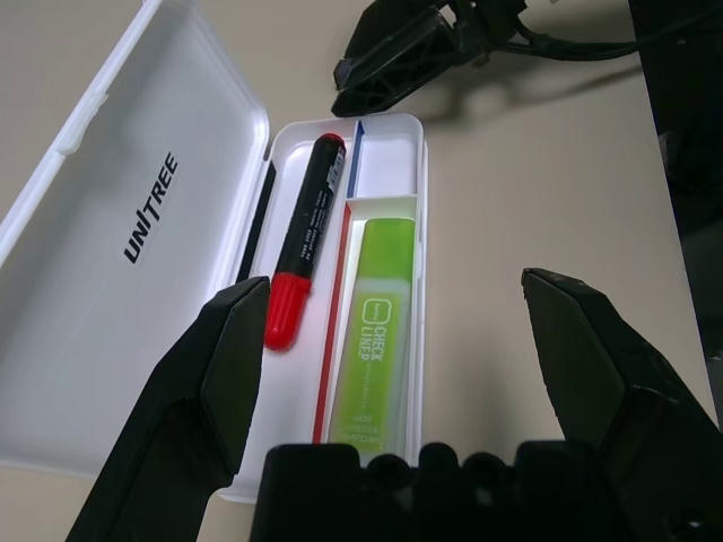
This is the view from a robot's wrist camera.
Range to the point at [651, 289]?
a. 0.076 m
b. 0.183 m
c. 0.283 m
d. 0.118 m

b

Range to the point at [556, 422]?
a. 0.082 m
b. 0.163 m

b

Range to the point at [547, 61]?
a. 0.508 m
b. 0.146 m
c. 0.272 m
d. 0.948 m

c

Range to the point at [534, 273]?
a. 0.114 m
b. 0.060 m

a

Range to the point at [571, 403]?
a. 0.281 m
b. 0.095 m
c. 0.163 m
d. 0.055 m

b

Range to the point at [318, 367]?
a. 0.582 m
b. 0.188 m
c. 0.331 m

b

